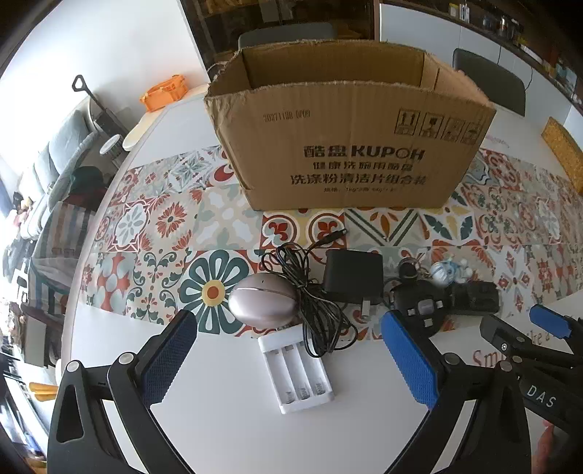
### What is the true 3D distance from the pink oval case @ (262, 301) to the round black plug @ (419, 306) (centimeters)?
About 13.2 cm apart.

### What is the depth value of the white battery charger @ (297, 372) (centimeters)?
The camera is 17.2 cm from the white battery charger @ (297, 372).

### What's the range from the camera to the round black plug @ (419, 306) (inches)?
Somewhere near 6.3 in.

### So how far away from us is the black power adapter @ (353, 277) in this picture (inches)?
It's roughly 7.1 in from the lens.

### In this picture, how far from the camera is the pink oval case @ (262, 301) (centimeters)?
The depth is 18.0 cm.

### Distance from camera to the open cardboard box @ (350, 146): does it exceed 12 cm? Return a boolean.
true

